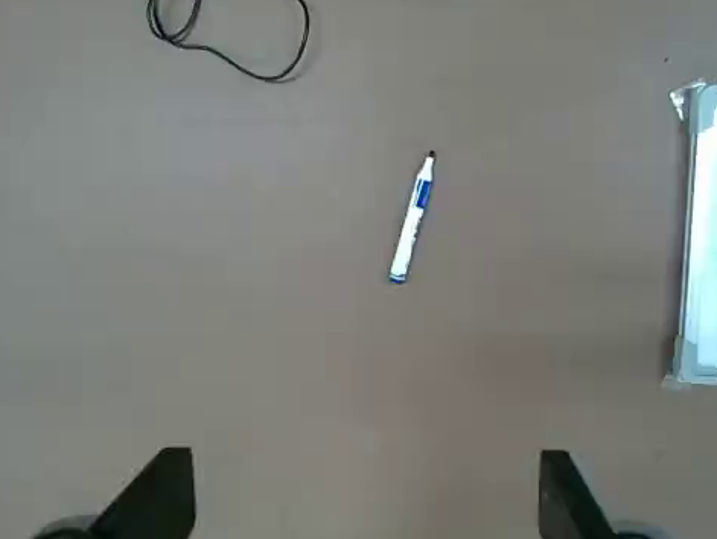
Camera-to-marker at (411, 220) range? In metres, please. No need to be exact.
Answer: 0.59
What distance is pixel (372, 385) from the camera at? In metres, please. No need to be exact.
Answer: 0.62
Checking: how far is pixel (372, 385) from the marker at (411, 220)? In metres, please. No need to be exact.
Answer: 0.18
